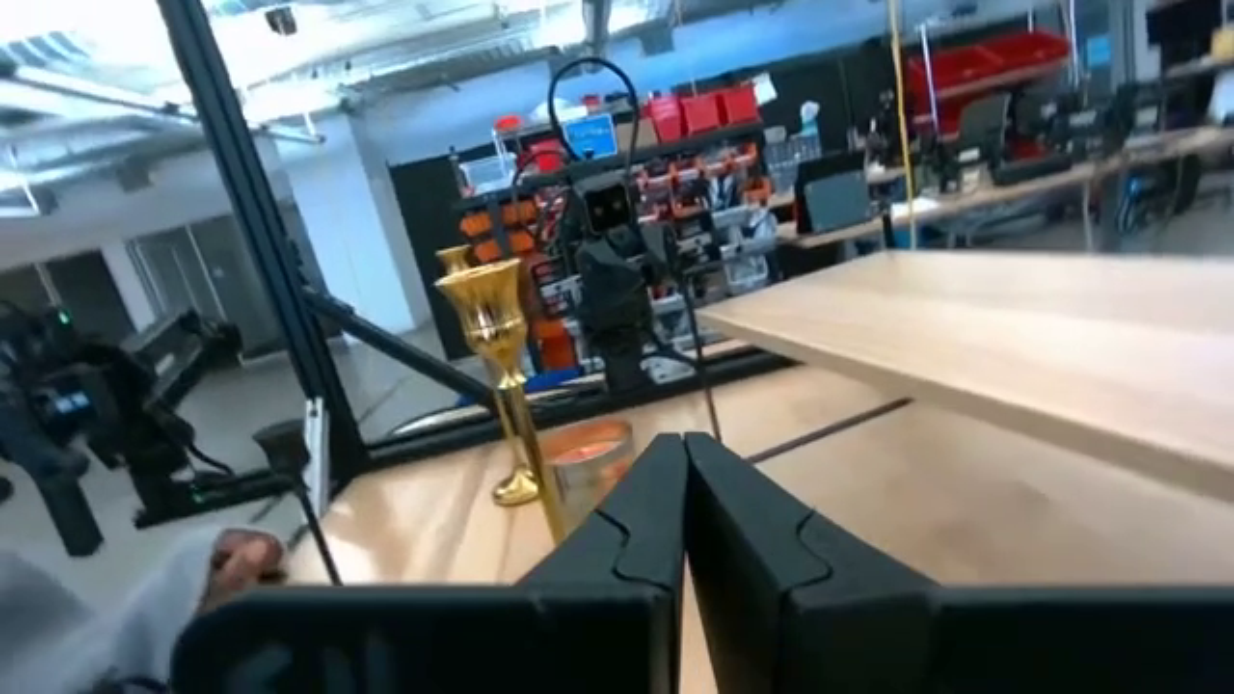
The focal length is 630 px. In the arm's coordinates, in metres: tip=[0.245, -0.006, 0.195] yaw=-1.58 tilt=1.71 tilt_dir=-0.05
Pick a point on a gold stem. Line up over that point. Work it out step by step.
Gold stem: at (511, 388)
Going straight down, the gripper lands: below the image
Gap right in the image: about -0.054 m
Gap up in the image: about 0.118 m
Image right, in the arm's axes = (cos(yaw), sin(yaw)) = (cos(-1.58), sin(-1.58)) = (-0.009, -1.000)
Image up, in the arm's axes = (-sin(yaw), cos(yaw)) = (1.000, -0.009)
Move = gap right * image right + gap up * image up = -0.054 * (-0.009, -1.000) + 0.118 * (1.000, -0.009) = (0.118, 0.053) m
Goal = tip + move = (0.245, -0.006) + (0.118, 0.053) = (0.363, 0.047) m
Length of the move = sqrt(0.118^2 + 0.053^2) = 0.129 m
Lined up to begin with (within 0.02 m)? 0.129 >= 0.02, so no
